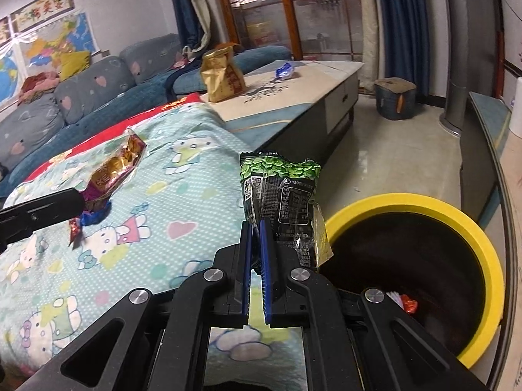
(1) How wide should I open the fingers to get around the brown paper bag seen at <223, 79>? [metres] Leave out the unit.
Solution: 0.181
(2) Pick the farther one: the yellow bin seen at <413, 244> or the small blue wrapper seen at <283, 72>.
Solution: small blue wrapper
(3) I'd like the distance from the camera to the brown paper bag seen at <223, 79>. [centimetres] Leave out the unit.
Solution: 103.9
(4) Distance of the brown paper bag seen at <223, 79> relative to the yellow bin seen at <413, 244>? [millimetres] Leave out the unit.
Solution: 999
